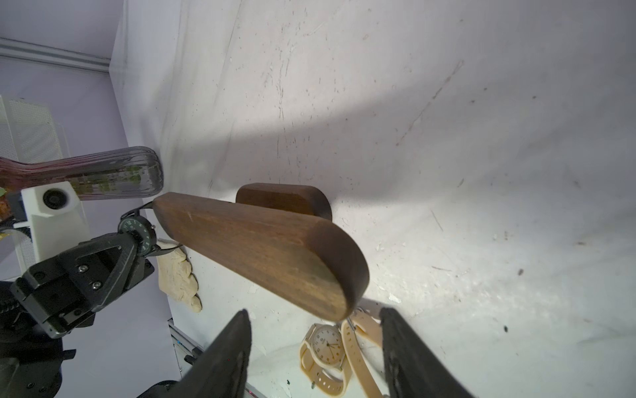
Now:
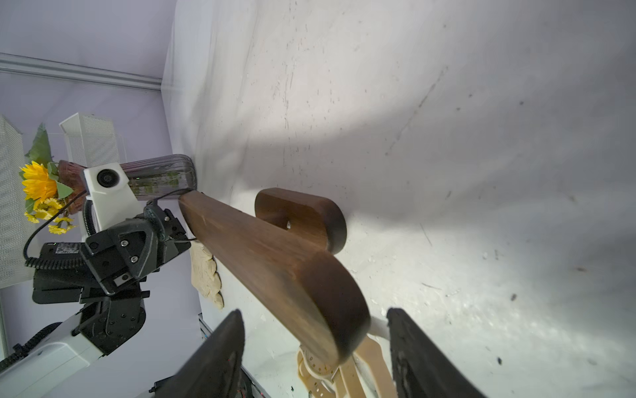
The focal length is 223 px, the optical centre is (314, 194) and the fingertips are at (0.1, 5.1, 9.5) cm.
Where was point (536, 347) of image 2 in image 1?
[539, 313]
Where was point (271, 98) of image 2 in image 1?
[262, 85]
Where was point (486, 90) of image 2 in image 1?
[500, 85]
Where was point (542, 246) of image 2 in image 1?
[548, 226]
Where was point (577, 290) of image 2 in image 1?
[579, 262]
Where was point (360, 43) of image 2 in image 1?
[370, 32]
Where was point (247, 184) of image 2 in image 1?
[230, 178]
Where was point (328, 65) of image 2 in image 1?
[332, 53]
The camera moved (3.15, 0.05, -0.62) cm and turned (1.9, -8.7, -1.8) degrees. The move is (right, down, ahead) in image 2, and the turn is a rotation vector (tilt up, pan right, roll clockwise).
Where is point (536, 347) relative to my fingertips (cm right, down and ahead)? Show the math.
In image 1: (539, 313)
Lens distortion: small
Without the rotation = (539, 313) rotated by (-1.9, 8.7, 1.8) degrees = (622, 357)
Parallax in x = 622 - 536 = 86 px
Pixels from centre = 622 - 314 = 308 px
Depth = (focal length * move right - pixels from centre * move ahead) / parallax = (223 * 3.15 - 308 * (-0.62)) / 86 = (702.45 - (-190.96)) / 86 = 893.41 / 86 = 10.4 cm
Right of the camera: about 10.4 cm
Down from the camera: about 6.7 cm
From the fingertips = (right, down, depth) - fingertips = (10.4, 6.7, 10.4) - (0.1, 5.1, 9.5) = (10.3, 1.6, 0.9) cm
Would closing now pinch that exact spot? no
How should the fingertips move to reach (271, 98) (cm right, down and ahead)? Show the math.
In image 1: (262, 85)
Lens distortion: small
Without the rotation = (262, 85) rotated by (-1.9, 8.7, 1.8) degrees = (300, 95)
Parallax in x = 300 - 271 = 29 px
Pixels from centre = 300 - 314 = -14 px
Depth = (focal length * move right - pixels from centre * move ahead) / parallax = (223 * 3.15 - (-14) * (-0.62)) / 29 = (702.45 - 8.68) / 29 = 693.77 / 29 = 23.9 cm
Right of the camera: about -4.6 cm
Down from the camera: about -9.6 cm
From the fingertips = (right, down, depth) - fingertips = (-4.6, -9.6, 23.9) - (0.1, 5.1, 9.5) = (-4.7, -14.7, 14.4) cm
Would closing now pinch that exact spot? no
